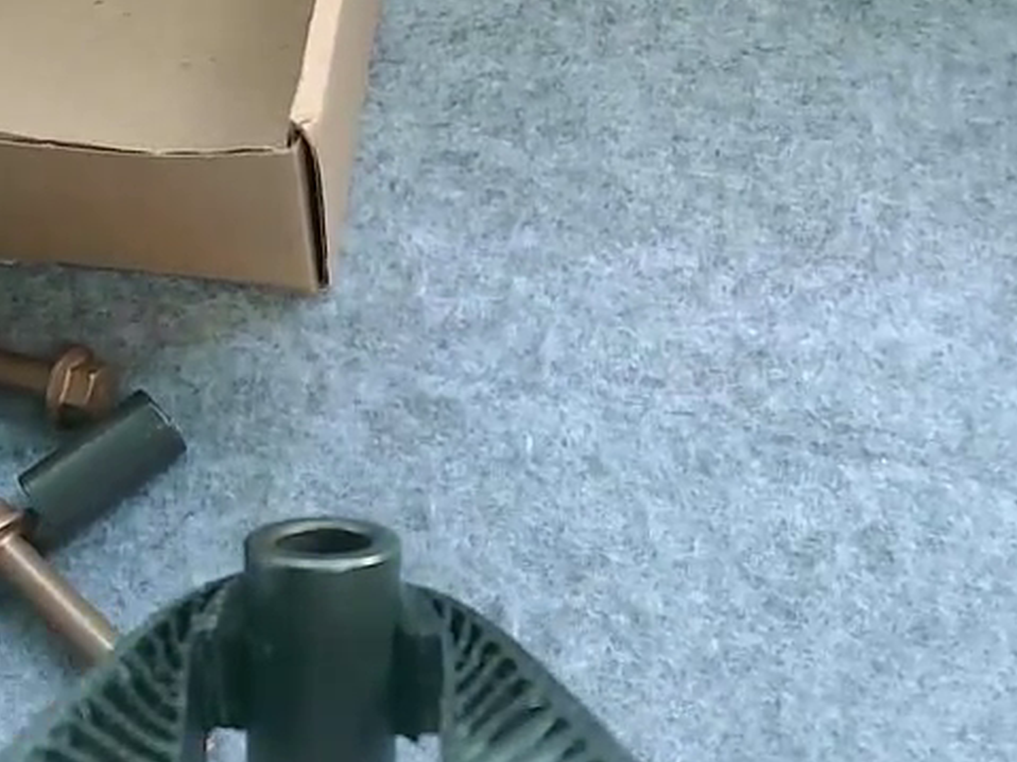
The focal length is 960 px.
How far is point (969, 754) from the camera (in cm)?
21.3
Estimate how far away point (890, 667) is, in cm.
21.9
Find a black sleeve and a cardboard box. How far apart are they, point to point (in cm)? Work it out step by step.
Black sleeve: at (317, 697), depth ~ 10.8 cm
Cardboard box: at (58, 175), depth ~ 20.0 cm
Offset in the image plane ~ 10.5 cm
Depth offset = 20.0 - 10.8 = 9.2 cm
Distance = sqrt(offset in the image plane**2 + depth offset**2) = sqrt(10.5**2 + 9.2**2) = 14.0 cm
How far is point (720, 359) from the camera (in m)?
0.243
